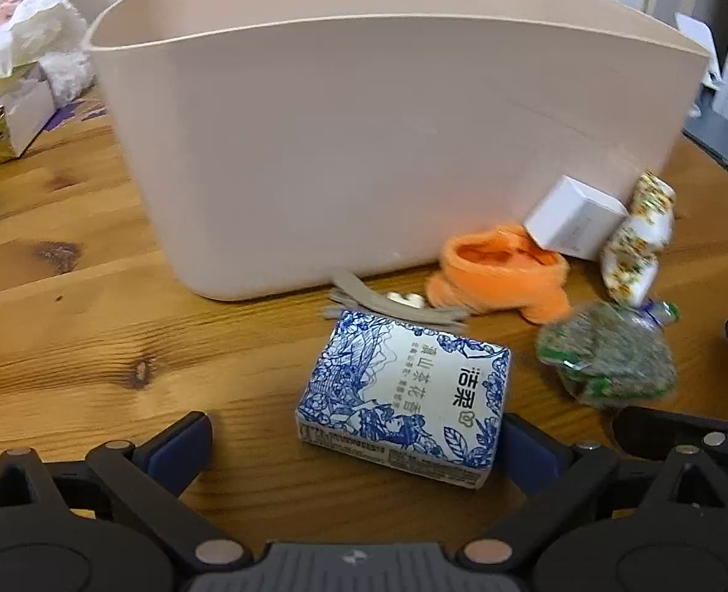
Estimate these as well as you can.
**how about the spot at pixel [632, 172], is it farther than 5 inches from the camera**
Yep

**How far away does the spot at pixel [479, 192] sit from the point where this was shot, in inches?**
6.7 inches

**Which is at less depth: the spot at pixel [476, 211] or the spot at pixel [501, 419]?**
The spot at pixel [501, 419]

